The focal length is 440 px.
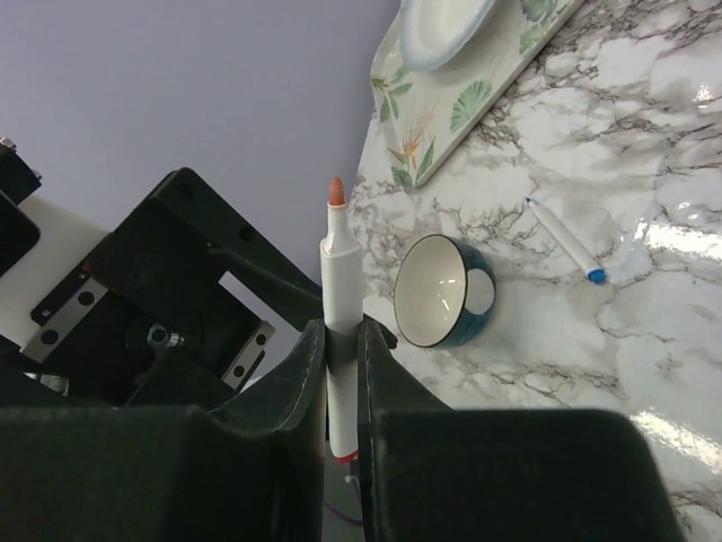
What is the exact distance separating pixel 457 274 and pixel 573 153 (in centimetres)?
15.6

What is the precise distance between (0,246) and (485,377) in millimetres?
388

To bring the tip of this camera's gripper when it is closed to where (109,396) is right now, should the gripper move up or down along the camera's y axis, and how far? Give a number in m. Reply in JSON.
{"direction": "down", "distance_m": 0.035}

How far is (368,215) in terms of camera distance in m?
0.70

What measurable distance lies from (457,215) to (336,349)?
39.9 cm

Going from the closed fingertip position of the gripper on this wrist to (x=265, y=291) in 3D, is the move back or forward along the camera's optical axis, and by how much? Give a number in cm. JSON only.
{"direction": "forward", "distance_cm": 5.9}

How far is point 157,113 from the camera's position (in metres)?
0.64

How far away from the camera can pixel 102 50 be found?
59.6cm

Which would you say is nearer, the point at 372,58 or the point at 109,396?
the point at 109,396

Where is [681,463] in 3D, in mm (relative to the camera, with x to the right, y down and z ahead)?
(201, 120, 277)

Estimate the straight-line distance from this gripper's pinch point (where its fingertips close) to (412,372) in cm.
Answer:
40.9

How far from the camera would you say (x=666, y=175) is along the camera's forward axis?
315 millimetres

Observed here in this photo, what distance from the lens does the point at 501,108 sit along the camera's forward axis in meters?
0.47

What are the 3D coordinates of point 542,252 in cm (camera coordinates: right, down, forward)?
(16.1, -1.9, 40.0)

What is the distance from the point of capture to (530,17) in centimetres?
44.8

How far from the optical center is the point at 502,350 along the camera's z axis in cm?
42.1

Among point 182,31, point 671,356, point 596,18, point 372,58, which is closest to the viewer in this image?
point 671,356

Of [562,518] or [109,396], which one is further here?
[109,396]

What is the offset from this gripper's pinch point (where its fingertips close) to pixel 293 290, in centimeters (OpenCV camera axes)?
(-2.4, -1.2, 4.1)

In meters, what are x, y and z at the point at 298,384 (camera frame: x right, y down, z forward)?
(-0.014, 0.023, 0.092)

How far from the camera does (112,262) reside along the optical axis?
187 millimetres

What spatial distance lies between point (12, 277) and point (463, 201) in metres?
0.42

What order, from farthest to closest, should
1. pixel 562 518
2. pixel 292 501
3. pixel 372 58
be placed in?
pixel 372 58 → pixel 292 501 → pixel 562 518

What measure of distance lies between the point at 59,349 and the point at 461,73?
510 mm

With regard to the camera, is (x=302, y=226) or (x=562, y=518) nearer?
(x=562, y=518)

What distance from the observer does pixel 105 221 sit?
2.133 ft

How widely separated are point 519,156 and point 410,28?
0.893ft
